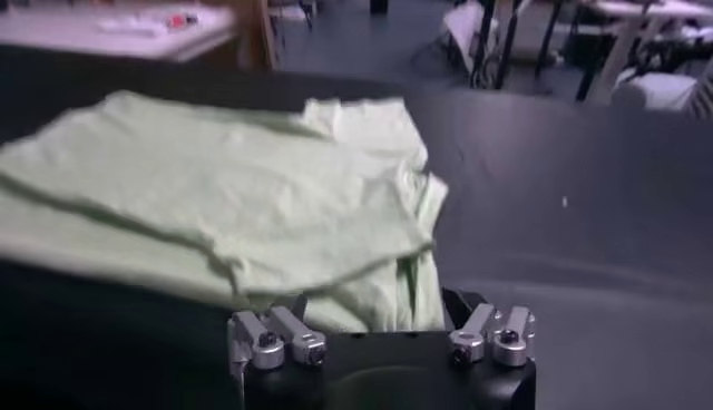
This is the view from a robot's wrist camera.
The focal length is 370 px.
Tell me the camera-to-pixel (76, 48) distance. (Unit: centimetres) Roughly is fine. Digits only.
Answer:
88
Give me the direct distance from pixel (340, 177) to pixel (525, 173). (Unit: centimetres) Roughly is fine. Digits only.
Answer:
24
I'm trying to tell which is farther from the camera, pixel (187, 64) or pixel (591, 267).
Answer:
pixel (187, 64)
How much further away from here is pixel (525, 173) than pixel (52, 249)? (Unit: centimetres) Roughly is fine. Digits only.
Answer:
13
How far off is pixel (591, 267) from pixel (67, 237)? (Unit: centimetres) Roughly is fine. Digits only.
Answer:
51
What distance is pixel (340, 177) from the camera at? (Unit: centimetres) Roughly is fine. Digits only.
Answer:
43
